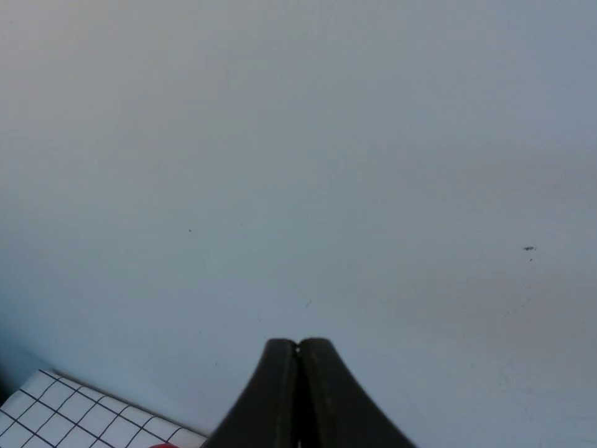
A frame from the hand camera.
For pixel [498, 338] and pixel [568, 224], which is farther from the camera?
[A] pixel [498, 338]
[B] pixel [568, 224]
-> A
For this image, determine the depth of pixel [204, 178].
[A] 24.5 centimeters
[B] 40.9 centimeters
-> B
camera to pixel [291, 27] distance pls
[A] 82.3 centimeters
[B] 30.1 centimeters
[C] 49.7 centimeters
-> B
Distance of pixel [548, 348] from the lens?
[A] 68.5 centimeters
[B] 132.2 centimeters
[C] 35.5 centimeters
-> C
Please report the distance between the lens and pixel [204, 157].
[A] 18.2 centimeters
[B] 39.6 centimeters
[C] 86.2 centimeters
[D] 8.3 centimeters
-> B
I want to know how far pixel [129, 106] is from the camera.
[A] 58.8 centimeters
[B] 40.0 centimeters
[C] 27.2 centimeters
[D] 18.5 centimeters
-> B
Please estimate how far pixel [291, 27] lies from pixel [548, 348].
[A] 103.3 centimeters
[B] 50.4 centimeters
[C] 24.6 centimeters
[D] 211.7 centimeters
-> C
